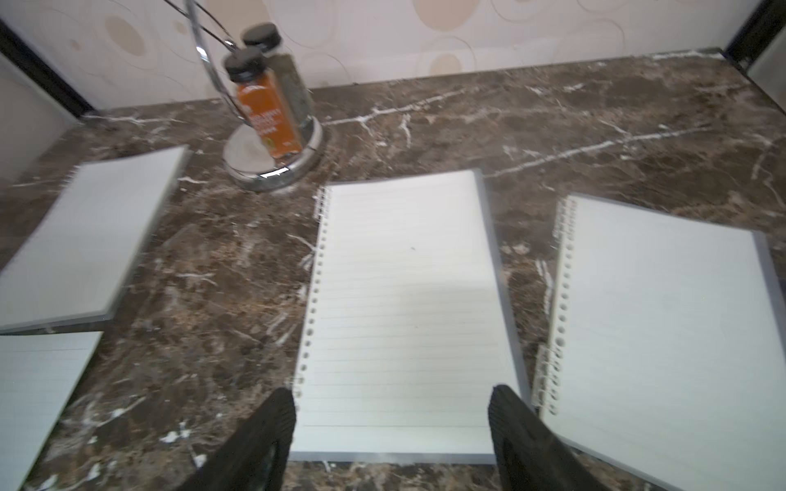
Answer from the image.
The lateral correction needed for the small notebook at (410, 348) is to the right.
Seen from the camera, the small notebook at (410, 348) lies at a depth of 0.235 metres.
